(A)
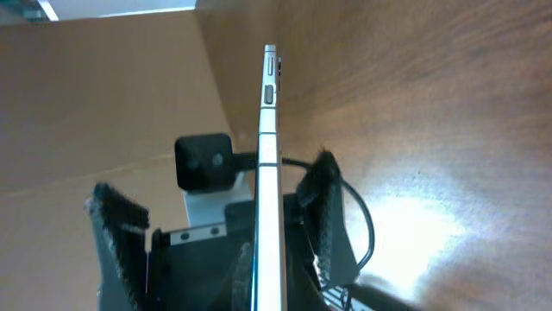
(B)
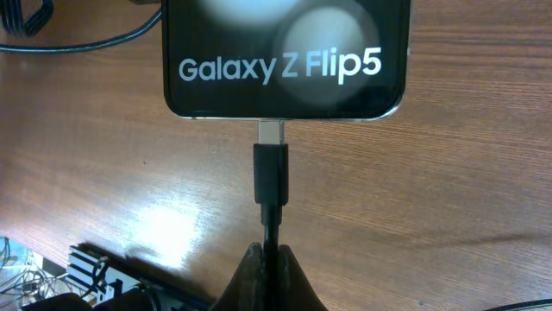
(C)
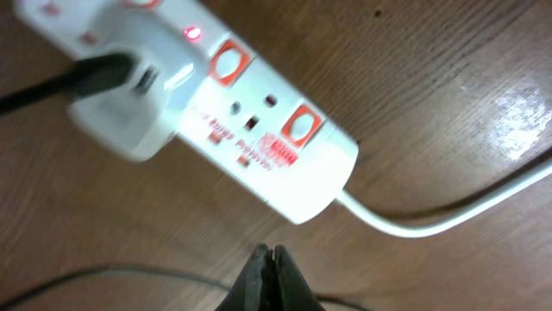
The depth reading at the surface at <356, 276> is 9.5in.
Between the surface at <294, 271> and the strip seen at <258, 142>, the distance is 4.2in.
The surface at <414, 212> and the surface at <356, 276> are 3.0in apart.
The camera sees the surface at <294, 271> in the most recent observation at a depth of 2.8in.
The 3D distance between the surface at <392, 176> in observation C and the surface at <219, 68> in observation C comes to 5.5in.
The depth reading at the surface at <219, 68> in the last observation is 6.2in.
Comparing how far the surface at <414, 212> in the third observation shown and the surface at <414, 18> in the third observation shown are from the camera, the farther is the surface at <414, 212> in the third observation shown.
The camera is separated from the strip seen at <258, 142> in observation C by 6.8in.
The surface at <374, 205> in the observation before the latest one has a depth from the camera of 11.5in.
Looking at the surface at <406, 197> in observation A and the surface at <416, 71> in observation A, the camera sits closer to the surface at <416, 71> in observation A.
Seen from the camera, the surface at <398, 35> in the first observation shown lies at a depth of 11.6in.
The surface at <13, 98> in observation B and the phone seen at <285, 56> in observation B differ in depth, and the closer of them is the phone seen at <285, 56> in observation B.
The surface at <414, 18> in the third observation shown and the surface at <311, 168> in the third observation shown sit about 4.2in from each other.
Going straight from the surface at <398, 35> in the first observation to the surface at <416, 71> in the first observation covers 1.7in.
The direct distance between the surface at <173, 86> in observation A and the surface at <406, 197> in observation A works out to 28.0in.
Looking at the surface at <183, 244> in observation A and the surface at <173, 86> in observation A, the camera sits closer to the surface at <183, 244> in observation A.
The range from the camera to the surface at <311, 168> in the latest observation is 6.9in.
